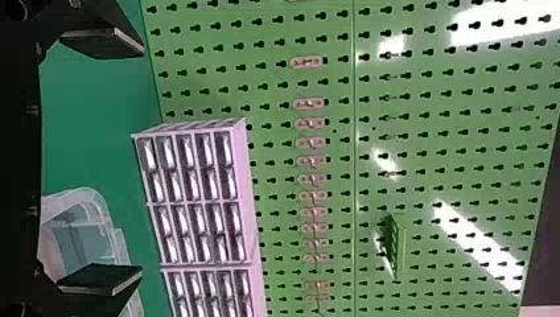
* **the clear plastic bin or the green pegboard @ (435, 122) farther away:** the green pegboard
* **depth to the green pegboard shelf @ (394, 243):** 75.7 cm
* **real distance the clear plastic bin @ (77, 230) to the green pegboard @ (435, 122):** 75.7 cm
